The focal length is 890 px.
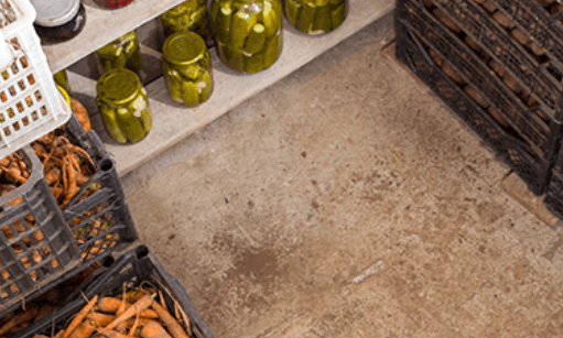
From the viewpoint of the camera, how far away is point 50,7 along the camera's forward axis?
7.86 ft

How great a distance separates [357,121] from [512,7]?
33.7 inches

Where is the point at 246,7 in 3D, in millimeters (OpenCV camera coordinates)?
(-112, -518, 2854)

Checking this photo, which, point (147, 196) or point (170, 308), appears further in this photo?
point (147, 196)

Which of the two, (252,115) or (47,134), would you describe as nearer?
(47,134)

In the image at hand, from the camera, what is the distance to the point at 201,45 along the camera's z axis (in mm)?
2875

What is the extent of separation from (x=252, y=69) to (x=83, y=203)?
2.98 ft

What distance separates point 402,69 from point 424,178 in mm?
488

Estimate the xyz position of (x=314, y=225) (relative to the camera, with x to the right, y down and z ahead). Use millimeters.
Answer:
(114, 191, 3051)

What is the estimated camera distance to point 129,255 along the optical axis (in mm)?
2493

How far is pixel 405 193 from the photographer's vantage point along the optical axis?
3.09 meters

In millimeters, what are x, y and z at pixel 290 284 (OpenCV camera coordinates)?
(30, 377, 2943)

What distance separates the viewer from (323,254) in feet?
9.81

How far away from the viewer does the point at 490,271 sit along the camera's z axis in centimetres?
292

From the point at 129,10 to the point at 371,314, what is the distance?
1.21 metres

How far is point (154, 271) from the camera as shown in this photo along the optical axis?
2.54m

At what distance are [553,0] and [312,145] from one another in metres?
1.09

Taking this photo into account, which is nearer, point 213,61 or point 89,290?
point 89,290

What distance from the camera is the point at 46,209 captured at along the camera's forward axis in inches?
88.4

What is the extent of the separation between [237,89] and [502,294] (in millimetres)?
1114

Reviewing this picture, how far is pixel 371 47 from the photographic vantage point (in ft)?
11.3
